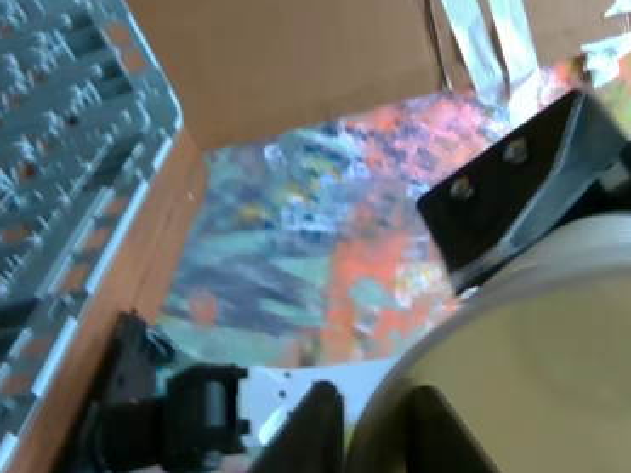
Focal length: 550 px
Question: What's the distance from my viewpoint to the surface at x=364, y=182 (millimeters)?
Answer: Somewhere near 1022 mm.

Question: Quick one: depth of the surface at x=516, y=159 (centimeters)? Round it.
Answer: It's roughly 15 cm from the lens.

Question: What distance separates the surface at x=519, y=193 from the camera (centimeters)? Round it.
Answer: Approximately 14 cm.

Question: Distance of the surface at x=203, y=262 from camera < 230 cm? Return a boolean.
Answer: true

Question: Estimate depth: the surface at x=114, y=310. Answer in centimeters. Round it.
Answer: Somewhere near 64 cm.

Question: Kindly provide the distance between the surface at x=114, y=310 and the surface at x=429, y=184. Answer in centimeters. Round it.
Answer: Best guess: 59 cm.

